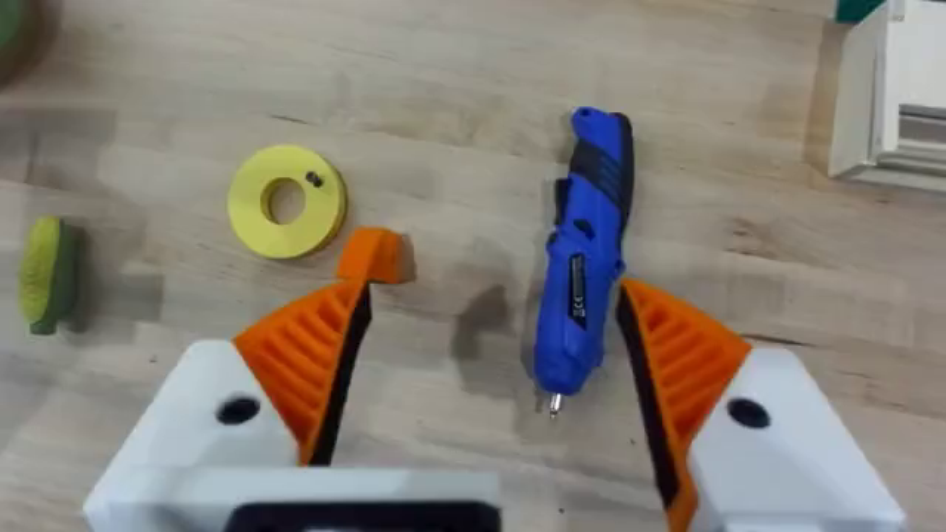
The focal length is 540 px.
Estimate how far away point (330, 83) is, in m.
0.44
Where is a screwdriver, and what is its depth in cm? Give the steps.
Pixel: (583, 253)
Endpoints: (566, 395), (603, 112)
Apparent size = sqrt((603 - 566)**2 + (395 - 112)**2) = 285 px
Actual size ~ 19.9 cm
Depth = focal length * actual size / apparent size = 540 * 19.9 / 285 = 37.7 cm
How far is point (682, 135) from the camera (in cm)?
41.2
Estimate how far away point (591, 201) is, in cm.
37.4
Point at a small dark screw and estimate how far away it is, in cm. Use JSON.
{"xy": [315, 181], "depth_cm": 40.9}
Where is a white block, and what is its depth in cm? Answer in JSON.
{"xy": [887, 89], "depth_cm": 34.5}
